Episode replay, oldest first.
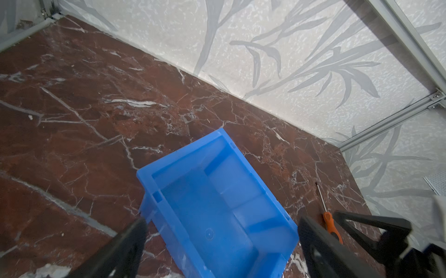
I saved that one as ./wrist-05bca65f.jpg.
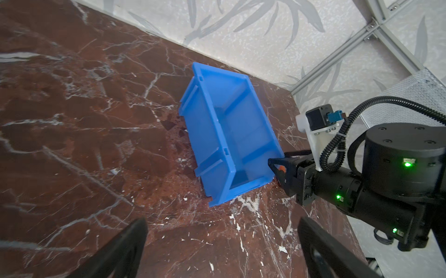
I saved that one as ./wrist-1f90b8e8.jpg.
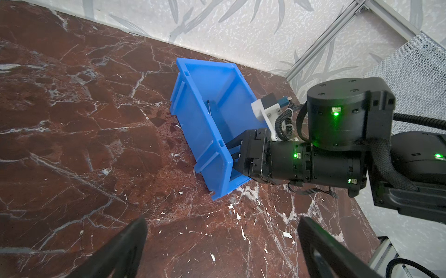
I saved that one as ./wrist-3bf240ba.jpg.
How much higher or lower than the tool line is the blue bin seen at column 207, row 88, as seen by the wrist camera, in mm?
17 millimeters up

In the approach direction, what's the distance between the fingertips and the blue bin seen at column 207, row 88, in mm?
333 millimeters

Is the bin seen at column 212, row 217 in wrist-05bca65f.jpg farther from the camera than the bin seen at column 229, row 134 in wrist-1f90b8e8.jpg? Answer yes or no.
no

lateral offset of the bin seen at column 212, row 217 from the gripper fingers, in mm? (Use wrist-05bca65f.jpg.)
16 millimeters left

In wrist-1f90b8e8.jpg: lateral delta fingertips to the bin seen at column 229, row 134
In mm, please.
25 millimeters right

